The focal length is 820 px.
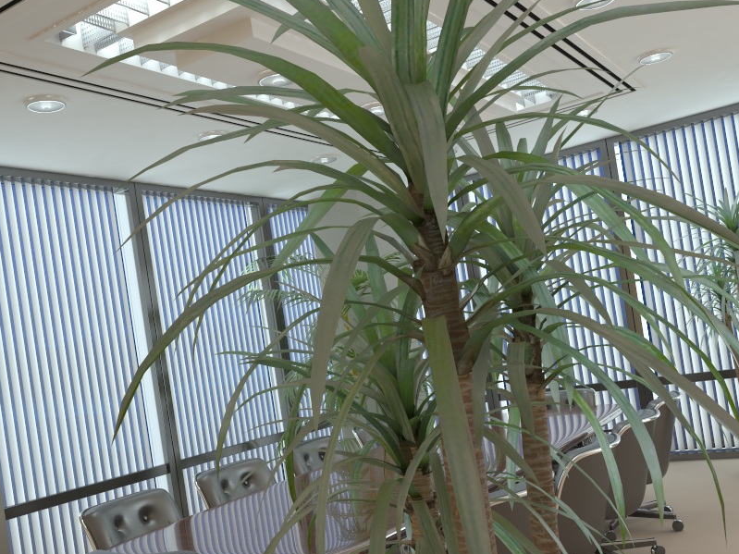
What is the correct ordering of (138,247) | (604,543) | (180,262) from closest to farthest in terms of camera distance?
(604,543) → (138,247) → (180,262)

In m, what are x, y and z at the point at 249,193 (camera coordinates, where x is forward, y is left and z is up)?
(7.71, 1.13, 0.78)

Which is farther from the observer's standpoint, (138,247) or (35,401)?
(138,247)

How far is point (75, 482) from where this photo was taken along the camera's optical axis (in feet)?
18.8

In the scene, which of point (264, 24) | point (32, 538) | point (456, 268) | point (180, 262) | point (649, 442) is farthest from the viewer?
point (456, 268)

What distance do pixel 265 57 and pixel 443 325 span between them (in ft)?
1.08

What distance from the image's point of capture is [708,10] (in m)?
4.75

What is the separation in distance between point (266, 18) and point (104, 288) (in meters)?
3.33

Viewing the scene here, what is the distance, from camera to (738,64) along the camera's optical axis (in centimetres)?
595

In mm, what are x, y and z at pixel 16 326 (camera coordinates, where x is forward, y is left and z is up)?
(5525, 2416, -336)

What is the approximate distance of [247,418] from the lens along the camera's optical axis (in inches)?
292

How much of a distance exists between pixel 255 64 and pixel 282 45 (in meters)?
0.21

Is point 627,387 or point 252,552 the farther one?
point 627,387

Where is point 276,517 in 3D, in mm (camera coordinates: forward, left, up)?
(3637, 425, -1094)

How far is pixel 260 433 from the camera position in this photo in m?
7.52

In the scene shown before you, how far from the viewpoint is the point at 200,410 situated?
692 cm

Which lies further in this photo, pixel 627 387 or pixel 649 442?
pixel 627 387

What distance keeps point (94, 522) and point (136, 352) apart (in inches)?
103

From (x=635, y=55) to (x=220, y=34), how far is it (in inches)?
114

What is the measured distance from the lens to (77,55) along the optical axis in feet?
12.9

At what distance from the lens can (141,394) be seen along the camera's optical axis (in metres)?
6.41

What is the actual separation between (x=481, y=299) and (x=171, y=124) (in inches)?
174

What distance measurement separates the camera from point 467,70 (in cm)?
513
